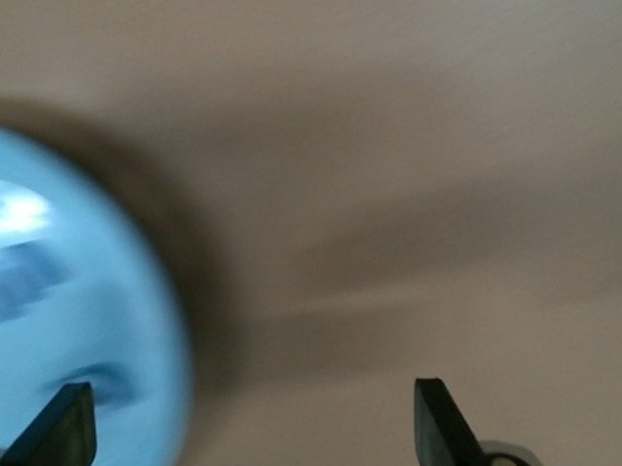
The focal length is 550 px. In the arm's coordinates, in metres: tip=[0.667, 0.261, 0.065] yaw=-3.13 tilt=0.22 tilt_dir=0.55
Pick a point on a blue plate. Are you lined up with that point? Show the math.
Blue plate: at (0, 282)
Spot straight below the gripper: (294, 298)
Error right in the image ≈ -0.132 m
Error up in the image ≈ 0.002 m
Image right, in the arm's axes = (cos(yaw), sin(yaw)) = (cos(-3.13), sin(-3.13)) = (-1.000, -0.012)
Image up, in the arm's axes = (-sin(yaw), cos(yaw)) = (0.012, -1.000)
Move = error right × image right + error up × image up = -0.132 × (-1.000, -0.012) + 0.002 × (0.012, -1.000) = (0.132, 0.000) m
Goal = tip + move = (0.667, 0.261) + (0.132, 0.000) = (0.799, 0.261) m
Distance to move = √(0.132² + 0.000²) = 0.132 m
Lined up (within 0.02 m)? 0.132 ≥ 0.02, so no
